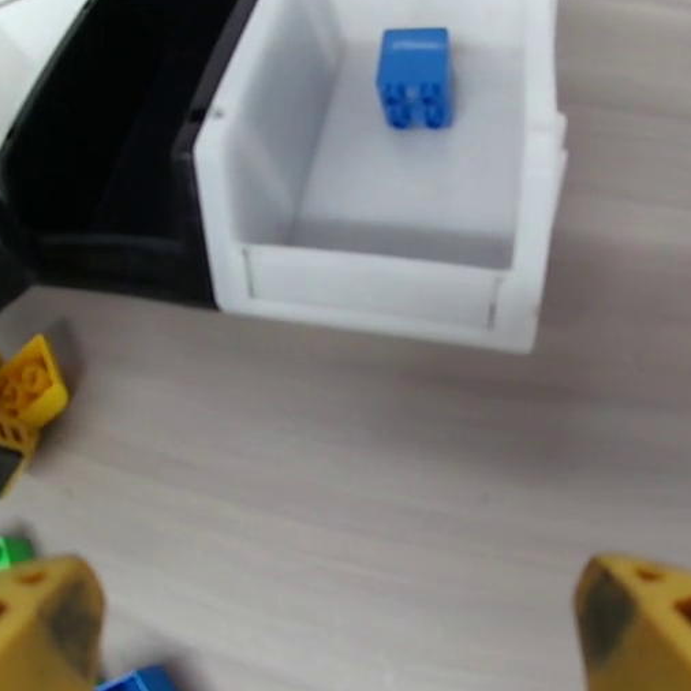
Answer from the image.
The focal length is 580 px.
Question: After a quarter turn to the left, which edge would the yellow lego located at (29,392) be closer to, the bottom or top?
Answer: bottom

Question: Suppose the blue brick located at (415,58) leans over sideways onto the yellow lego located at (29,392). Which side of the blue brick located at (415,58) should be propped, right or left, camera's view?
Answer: left

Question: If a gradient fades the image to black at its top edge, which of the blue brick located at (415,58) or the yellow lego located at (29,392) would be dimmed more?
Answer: the blue brick

